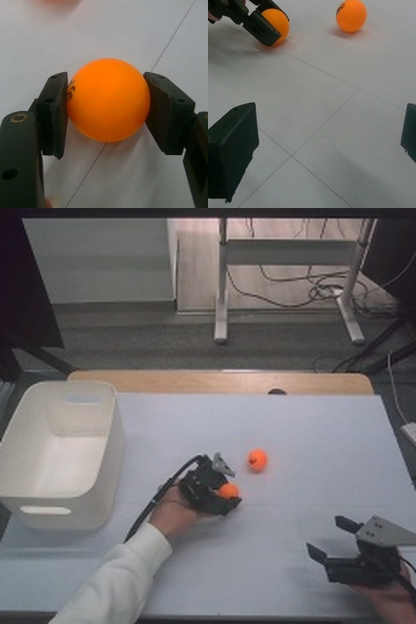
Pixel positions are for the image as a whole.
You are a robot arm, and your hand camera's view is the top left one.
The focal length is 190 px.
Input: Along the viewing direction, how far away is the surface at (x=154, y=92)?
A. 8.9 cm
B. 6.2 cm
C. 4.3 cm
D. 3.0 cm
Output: A
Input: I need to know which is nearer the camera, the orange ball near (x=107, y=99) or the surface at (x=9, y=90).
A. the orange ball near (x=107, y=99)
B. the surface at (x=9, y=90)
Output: A
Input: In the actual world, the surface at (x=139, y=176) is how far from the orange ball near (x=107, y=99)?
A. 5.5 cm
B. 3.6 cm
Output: A
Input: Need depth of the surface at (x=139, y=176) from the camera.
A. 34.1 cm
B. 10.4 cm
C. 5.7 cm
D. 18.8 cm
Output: B
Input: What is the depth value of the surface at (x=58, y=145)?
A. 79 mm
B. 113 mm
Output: A
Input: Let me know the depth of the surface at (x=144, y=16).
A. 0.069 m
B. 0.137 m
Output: B
